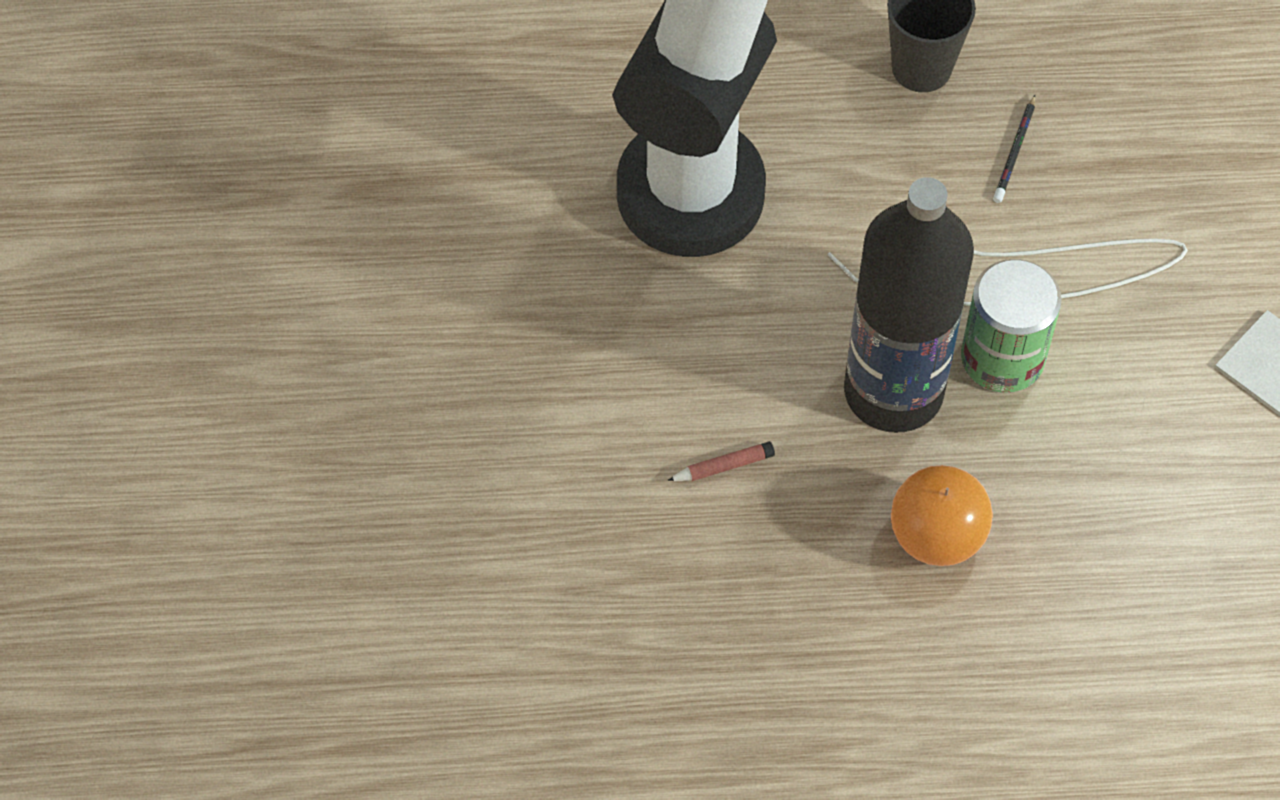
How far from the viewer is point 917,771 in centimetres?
223.0

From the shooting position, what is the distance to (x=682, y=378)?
2.403 metres

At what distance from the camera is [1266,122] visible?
2.534m

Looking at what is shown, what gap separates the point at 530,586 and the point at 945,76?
0.629 meters

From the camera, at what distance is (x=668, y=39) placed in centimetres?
224.4

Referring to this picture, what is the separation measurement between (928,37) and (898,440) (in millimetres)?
419

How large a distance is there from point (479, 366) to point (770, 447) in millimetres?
267

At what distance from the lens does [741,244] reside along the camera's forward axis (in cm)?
246.9

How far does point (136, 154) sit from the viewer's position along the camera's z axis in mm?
2513

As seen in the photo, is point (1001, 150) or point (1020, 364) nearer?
point (1020, 364)

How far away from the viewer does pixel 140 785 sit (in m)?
2.222

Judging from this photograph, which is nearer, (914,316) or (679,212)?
(914,316)

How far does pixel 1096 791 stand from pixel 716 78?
656 mm

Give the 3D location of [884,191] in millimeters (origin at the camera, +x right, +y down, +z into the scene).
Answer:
(221, -189, 2496)

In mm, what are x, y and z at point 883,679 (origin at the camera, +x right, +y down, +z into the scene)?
(200, 230, 2268)

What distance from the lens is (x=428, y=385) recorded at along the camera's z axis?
94.45 inches

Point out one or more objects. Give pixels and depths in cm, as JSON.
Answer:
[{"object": "marker", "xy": [725, 462], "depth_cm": 234.9}, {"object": "cup", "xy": [927, 40], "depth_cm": 246.1}]

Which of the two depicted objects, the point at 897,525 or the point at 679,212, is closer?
the point at 897,525
